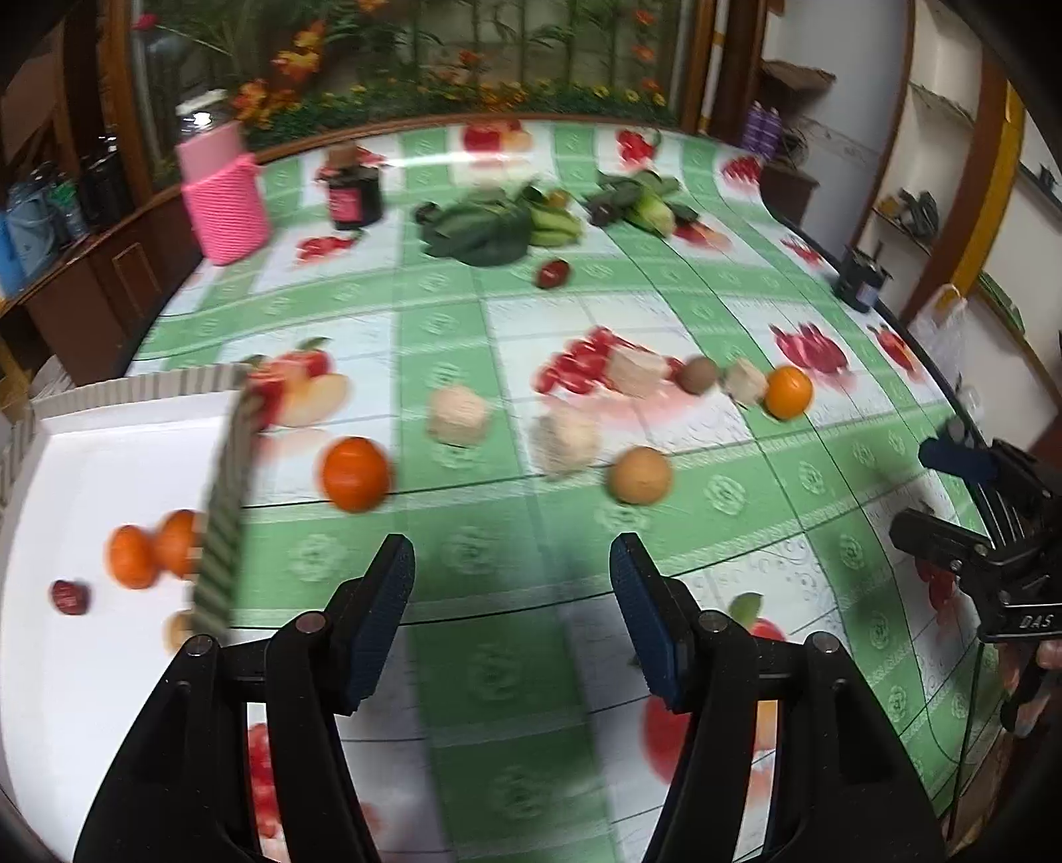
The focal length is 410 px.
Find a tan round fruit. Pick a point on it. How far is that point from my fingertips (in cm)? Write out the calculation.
Where the fingertips would meet: at (510, 542), depth ~ 13.1 cm
Tan round fruit: at (641, 475), depth ~ 16.5 cm
Forward = object depth - fingertip depth = 16.5 - 13.1 = 3.4 cm
Right of the fingertips ~ 5.4 cm
Down from the fingertips ~ -1.8 cm
Straight-line distance = sqrt(forward**2 + right**2 + down**2) = sqrt(3.4**2 + 5.4**2 + (-1.8)**2) = 6.6 cm
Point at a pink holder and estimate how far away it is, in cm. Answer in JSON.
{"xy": [226, 200], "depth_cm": 26.8}
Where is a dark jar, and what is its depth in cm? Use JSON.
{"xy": [356, 193], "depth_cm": 32.0}
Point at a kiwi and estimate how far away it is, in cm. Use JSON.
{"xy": [697, 376], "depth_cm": 21.1}
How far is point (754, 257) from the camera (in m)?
0.363
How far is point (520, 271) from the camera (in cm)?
29.6
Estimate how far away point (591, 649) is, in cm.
13.8
